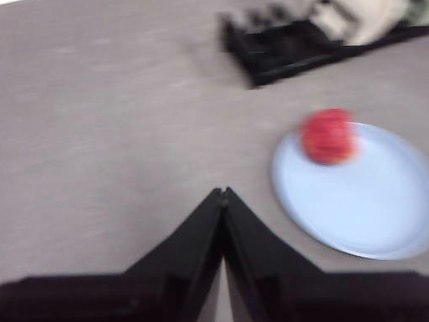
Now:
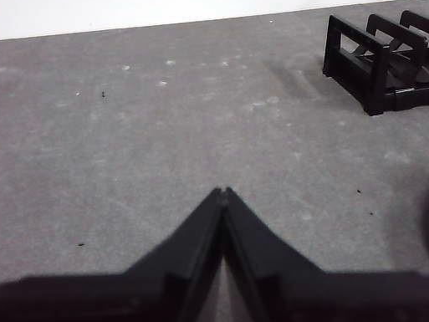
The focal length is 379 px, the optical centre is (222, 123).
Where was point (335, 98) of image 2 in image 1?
[230, 75]
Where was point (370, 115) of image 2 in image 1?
[253, 90]
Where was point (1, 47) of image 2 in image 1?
out of view
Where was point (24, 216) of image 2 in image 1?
[40, 197]
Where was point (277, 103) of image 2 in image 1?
[190, 83]
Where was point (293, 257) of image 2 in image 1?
on the gripper
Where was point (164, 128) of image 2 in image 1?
[113, 115]
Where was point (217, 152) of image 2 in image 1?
[153, 133]
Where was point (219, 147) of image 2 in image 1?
[154, 128]
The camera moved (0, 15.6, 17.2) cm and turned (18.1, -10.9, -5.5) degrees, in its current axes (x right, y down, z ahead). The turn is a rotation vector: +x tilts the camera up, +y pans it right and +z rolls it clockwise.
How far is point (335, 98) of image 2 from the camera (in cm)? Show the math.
Match in image 1: (230, 75)
Lens distortion: small
Without the rotation = (230, 75) rotated by (-18.1, 10.9, 5.5) degrees = (303, 201)
Disparity in y = 201 - 98 = 103 px
Pixels from centre = 201 - 123 = 78 px
Depth = (focal length × move down - pixels from centre × move ahead) / disparity = (379 × 15.6 - 78 × 17.2) / 103 = (5912.4 - 1341.6) / 103 = 4570.8 / 103 = 44.4 cm
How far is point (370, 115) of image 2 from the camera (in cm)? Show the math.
Match in image 1: (253, 90)
Lens distortion: small
Without the rotation = (253, 90) rotated by (-18.1, 10.9, 5.5) degrees = (327, 220)
Disparity in y = 220 - 115 = 105 px
Pixels from centre = 220 - 123 = 97 px
Depth = (focal length × move down - pixels from centre × move ahead) / disparity = (379 × 15.6 - 97 × 17.2) / 105 = (5912.4 - 1668.4) / 105 = 4244 / 105 = 40.4 cm
